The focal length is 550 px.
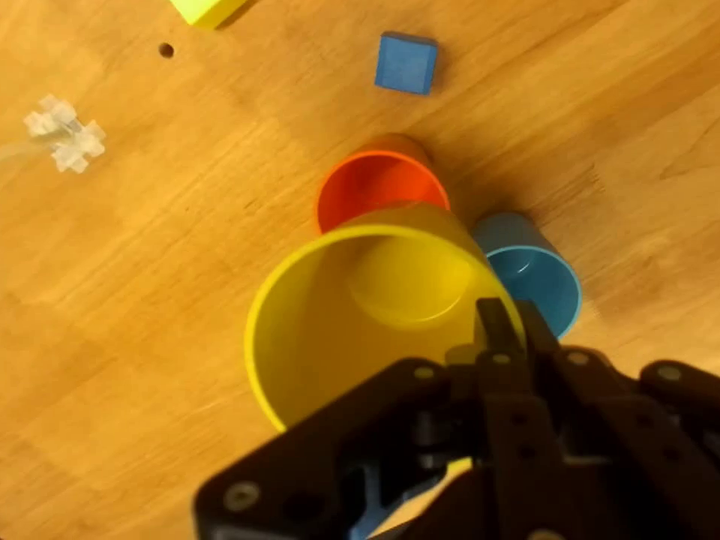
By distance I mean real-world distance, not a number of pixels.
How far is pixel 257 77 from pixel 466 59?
0.447 ft

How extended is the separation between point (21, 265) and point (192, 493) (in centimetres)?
26.9

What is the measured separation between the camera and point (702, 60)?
326 millimetres

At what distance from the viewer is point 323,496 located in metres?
0.09

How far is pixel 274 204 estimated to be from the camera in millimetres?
408

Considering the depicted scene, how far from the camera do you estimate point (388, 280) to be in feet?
0.74

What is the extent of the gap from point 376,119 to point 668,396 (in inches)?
11.57

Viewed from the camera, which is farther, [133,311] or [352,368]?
[133,311]

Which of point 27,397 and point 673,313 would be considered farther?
point 27,397

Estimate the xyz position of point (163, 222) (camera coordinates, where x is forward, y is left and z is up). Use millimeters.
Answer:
(426, 146, 36)

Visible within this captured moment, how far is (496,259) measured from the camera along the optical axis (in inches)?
15.60

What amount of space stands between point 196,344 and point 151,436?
0.12m

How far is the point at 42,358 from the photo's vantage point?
503 millimetres

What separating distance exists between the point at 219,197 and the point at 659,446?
36.7cm

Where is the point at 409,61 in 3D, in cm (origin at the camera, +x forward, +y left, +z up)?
(32.2, -2.9, 12.2)

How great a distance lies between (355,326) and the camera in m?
0.22

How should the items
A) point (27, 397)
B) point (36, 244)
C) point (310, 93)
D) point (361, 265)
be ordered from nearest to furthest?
point (361, 265), point (310, 93), point (36, 244), point (27, 397)

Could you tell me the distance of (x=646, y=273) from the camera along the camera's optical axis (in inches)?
15.59

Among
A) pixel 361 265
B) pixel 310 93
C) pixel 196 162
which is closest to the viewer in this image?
pixel 361 265

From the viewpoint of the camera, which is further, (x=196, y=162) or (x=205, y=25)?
(x=196, y=162)

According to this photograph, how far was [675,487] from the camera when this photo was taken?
76 mm

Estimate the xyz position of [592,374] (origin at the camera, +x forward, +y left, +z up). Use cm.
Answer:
(11.8, -5.2, -2.3)

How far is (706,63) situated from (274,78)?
274 millimetres
